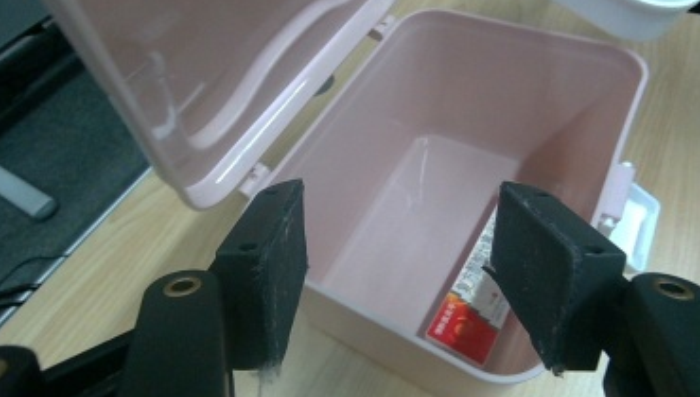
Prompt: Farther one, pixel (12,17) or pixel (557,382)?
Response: pixel (12,17)

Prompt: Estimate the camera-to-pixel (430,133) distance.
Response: 0.383m

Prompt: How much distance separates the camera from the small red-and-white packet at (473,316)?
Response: 0.264m

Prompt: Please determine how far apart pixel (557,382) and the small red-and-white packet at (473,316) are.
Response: 0.069m

